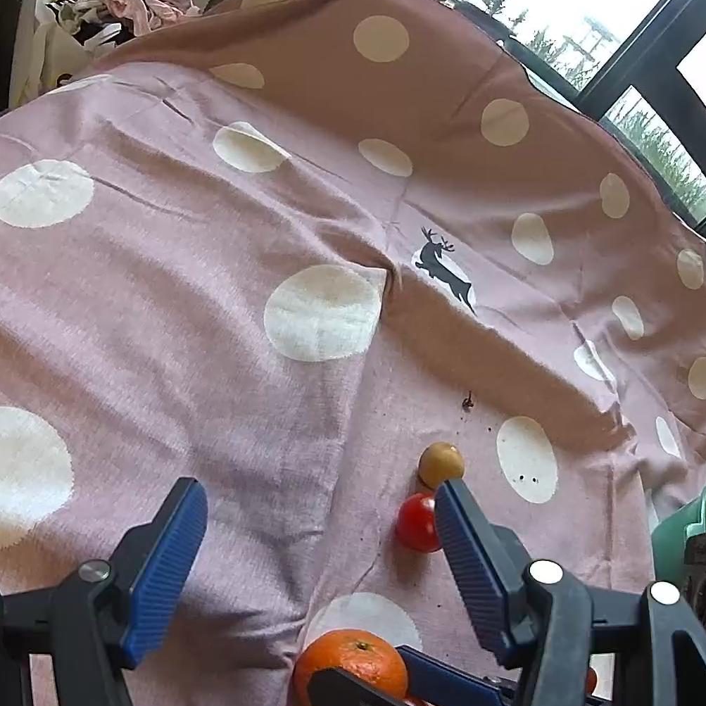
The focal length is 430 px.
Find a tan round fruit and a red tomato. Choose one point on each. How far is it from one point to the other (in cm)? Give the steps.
Tan round fruit: at (440, 464), depth ~ 22.3 cm
Red tomato: at (417, 533), depth ~ 19.6 cm
Gap across the image ~ 3.4 cm
Depth gap = 22.3 - 19.6 = 2.7 cm
Total distance = sqrt(gap across the image**2 + depth gap**2) = sqrt(3.4**2 + 2.7**2) = 4.3 cm
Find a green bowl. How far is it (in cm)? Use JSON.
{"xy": [668, 533], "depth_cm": 26.1}
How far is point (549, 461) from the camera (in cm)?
30.1
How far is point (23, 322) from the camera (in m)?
0.169
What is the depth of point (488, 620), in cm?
7.3
